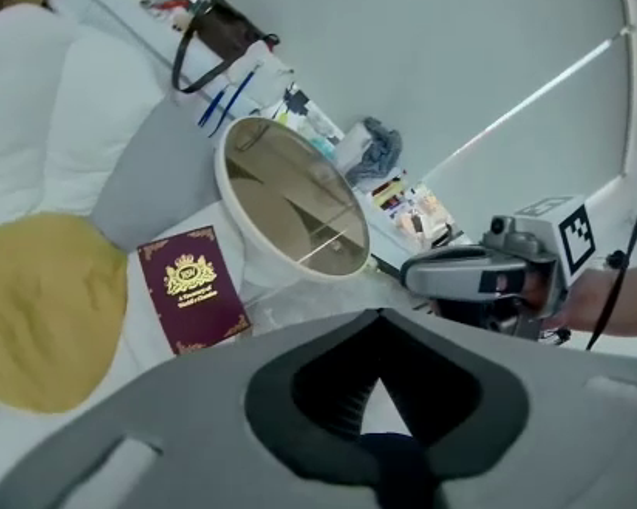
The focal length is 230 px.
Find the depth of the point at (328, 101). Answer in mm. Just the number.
924

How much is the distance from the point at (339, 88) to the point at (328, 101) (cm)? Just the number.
8

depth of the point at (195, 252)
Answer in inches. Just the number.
18

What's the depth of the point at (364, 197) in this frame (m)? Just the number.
1.22

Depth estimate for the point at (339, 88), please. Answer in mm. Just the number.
876

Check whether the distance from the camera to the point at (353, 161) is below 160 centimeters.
yes

